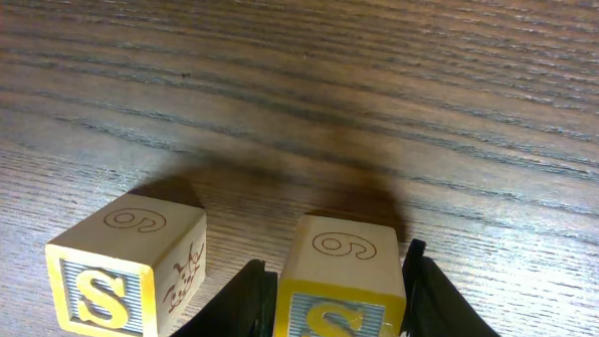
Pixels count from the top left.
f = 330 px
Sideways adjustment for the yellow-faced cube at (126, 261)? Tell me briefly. Probably 0.049 meters left.
